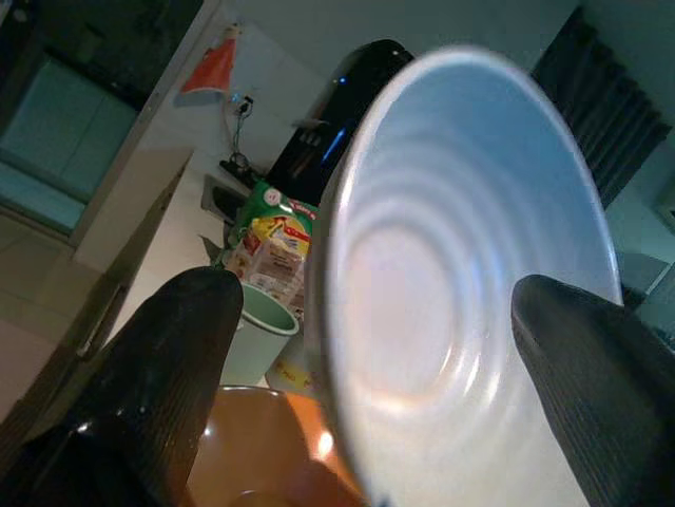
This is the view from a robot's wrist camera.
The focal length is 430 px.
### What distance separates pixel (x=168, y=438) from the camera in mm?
65 mm.

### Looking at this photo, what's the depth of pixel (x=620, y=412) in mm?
65 mm.

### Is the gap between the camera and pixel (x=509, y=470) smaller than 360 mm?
Yes.

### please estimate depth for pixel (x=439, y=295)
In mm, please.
170 mm.

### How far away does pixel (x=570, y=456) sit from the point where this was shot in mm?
80 mm.

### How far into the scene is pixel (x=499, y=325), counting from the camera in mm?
175 mm.

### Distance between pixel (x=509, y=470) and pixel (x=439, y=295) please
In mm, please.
66 mm.

